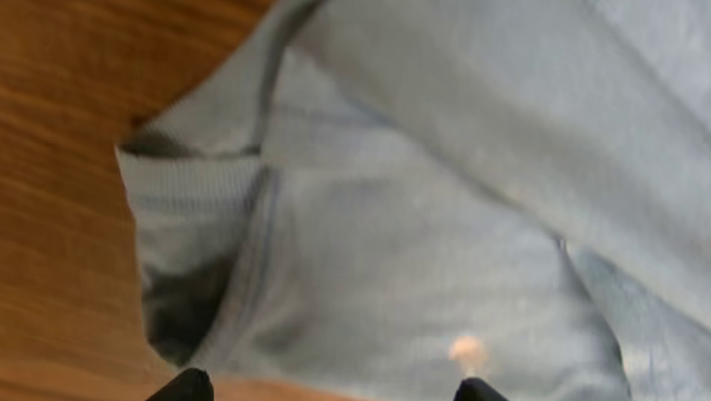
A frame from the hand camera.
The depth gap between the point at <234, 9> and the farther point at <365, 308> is 32 millimetres.
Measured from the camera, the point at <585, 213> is 153 millimetres away.
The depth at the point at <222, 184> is 152 millimetres.
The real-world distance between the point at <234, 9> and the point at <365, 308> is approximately 103 millimetres.
